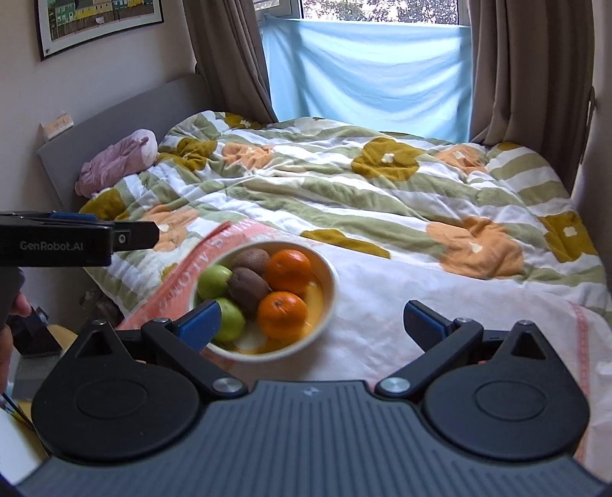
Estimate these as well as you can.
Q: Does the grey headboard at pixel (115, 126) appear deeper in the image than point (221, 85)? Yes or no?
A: no
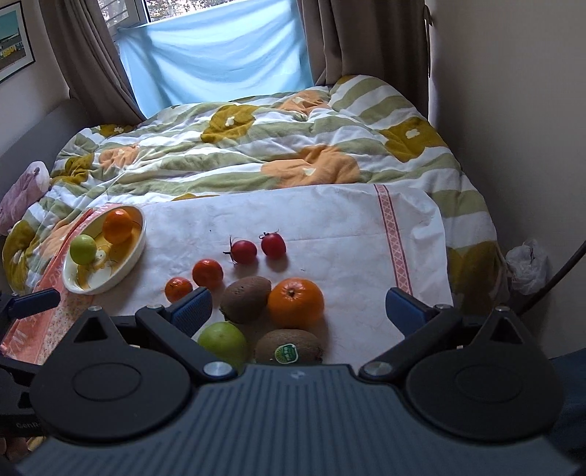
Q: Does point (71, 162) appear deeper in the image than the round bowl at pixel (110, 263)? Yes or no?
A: yes
